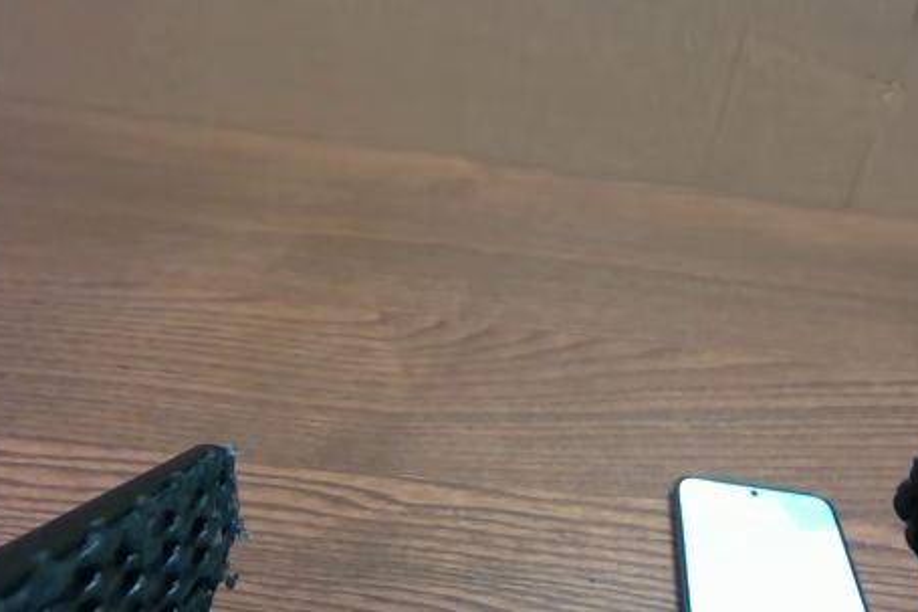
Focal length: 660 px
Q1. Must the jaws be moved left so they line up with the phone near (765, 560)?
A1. no

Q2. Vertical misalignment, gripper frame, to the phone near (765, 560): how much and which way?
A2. 6.6 inches down

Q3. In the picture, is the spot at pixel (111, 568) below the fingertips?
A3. yes

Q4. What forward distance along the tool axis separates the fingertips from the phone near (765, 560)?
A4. 4.8 inches

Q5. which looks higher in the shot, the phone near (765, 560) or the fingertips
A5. the fingertips

